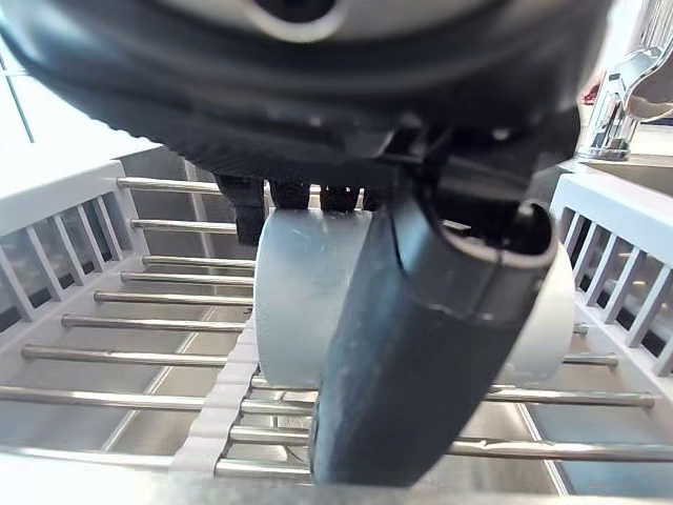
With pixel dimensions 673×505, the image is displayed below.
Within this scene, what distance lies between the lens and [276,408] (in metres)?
0.110

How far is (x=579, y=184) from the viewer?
0.773ft

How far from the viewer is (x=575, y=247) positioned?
8.98 inches

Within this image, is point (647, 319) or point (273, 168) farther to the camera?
point (647, 319)

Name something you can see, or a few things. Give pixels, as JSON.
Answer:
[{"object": "wire rack", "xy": [127, 317]}, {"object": "white cup", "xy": [305, 305]}]

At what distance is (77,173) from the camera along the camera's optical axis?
226mm

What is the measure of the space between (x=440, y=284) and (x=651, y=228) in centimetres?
19.8

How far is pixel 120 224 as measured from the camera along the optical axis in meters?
0.258

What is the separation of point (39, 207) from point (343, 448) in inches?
9.56

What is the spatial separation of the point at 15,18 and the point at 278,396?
11.6cm

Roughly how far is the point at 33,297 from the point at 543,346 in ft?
0.889

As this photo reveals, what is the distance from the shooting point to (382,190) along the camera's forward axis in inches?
2.87

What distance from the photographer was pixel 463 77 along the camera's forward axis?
0.047 metres

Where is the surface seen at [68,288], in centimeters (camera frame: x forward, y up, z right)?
(21.5, -1.6, -19.0)

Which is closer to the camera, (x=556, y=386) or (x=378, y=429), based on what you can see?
(x=378, y=429)

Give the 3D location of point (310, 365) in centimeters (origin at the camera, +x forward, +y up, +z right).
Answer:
(10.3, -3.3, -1.3)

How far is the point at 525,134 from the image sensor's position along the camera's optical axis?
5.2cm
